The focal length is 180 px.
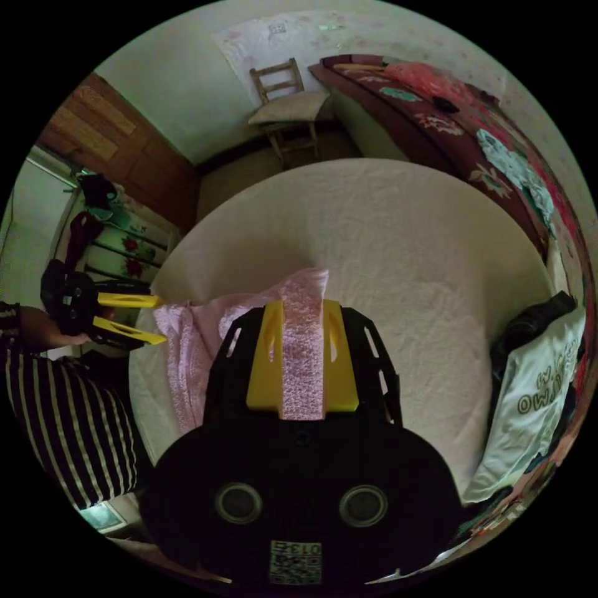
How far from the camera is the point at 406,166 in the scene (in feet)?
0.569

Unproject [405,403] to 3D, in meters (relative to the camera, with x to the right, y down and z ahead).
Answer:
(0.104, 0.097, 0.138)

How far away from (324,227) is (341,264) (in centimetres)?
4.9

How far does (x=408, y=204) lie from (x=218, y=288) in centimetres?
25.7

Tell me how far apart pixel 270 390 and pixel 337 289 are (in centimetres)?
12.8

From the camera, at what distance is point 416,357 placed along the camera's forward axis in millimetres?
143

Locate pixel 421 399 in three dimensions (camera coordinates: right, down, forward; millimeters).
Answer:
(121, 95, 135)

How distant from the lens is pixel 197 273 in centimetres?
22.0

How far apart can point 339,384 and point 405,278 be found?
141 millimetres

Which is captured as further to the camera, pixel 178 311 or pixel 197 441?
pixel 178 311

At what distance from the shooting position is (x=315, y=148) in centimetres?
84.4

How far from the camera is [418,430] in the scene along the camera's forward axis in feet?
0.426

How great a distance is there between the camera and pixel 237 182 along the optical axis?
3.621 ft

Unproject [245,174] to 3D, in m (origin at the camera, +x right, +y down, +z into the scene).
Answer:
(-0.423, -1.005, 1.095)

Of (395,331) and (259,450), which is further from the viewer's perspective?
(395,331)

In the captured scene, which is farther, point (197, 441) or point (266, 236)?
point (266, 236)

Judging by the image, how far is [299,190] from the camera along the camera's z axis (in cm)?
20.2

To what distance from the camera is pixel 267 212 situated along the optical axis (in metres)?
0.208

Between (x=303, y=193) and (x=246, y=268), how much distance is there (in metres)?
0.120

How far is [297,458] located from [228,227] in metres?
0.256

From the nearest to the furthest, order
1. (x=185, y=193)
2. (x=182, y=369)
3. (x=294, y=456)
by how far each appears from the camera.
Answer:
(x=294, y=456) < (x=182, y=369) < (x=185, y=193)

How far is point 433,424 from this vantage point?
12.6cm

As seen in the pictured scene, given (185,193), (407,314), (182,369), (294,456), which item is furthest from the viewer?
(185,193)
